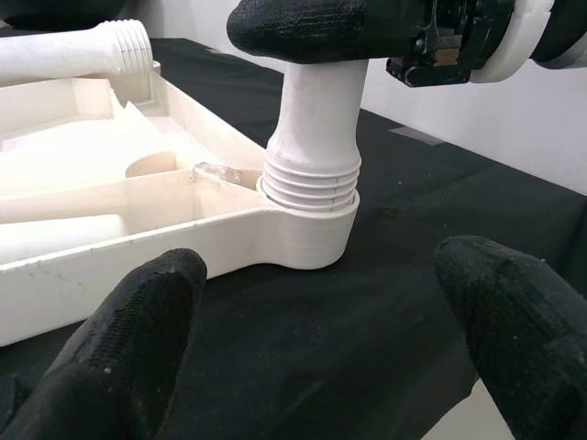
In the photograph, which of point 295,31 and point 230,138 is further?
point 230,138

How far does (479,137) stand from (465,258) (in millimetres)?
367

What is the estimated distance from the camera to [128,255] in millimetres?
146

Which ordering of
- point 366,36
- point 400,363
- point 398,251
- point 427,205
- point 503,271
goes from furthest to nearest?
point 427,205
point 398,251
point 400,363
point 366,36
point 503,271

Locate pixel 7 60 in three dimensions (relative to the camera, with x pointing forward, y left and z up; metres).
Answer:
(0.294, 0.230, 0.125)

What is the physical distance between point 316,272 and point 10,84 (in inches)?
12.13

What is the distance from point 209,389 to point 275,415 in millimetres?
27

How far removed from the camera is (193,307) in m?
0.089

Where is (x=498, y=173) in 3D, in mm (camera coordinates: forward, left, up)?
(367, -196, 45)

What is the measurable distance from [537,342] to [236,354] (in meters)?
0.120

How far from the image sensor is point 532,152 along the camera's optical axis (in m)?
0.372

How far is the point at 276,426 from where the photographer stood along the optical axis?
0.135 m

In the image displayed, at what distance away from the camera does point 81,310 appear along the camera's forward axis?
0.149 meters

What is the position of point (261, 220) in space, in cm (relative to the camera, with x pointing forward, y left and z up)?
(17.8, 1.7, -0.1)

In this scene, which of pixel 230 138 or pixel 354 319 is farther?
pixel 230 138

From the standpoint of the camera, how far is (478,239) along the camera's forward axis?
0.297 ft

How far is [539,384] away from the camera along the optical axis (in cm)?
6.3

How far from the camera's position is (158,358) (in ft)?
0.227

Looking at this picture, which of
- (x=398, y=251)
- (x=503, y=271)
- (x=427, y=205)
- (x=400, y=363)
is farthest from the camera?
(x=427, y=205)

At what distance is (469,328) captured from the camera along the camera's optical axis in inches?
3.32

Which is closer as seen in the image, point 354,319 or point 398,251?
point 354,319

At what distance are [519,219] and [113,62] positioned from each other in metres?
0.373

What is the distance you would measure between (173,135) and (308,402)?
279 millimetres
